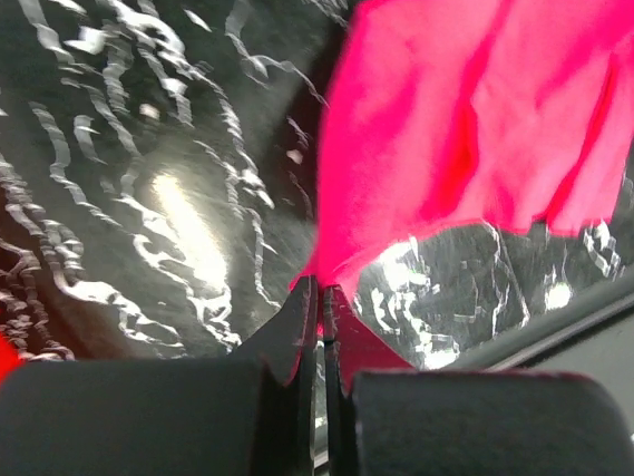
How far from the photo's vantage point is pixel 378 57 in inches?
9.45

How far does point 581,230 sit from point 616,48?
12.8cm

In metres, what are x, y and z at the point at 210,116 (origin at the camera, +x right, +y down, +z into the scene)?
(-0.065, -0.074, 0.264)

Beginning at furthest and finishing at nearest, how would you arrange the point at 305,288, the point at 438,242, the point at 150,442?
1. the point at 438,242
2. the point at 305,288
3. the point at 150,442

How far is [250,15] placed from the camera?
251mm

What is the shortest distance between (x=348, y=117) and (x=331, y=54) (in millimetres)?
54

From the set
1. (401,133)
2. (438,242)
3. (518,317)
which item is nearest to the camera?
(401,133)

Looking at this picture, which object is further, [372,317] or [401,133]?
[372,317]

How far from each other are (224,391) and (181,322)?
0.283 m

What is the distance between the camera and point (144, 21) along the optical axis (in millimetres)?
244

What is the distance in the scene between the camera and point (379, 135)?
0.797 ft

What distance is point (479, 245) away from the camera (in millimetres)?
314

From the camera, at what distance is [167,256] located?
11.20 inches

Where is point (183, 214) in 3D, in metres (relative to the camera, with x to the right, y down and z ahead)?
(-0.085, -0.015, 0.278)

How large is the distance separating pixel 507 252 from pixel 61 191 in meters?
0.304

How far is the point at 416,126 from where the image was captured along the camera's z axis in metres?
0.256

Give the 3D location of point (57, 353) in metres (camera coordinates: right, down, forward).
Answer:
(-0.173, 0.077, 0.292)

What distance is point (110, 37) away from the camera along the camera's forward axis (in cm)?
24.4

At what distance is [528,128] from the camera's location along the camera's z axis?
0.909 ft

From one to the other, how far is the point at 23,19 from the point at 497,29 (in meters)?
0.270

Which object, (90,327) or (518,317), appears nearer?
(90,327)

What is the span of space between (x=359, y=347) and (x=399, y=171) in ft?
0.595

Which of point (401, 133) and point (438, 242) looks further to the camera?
point (438, 242)
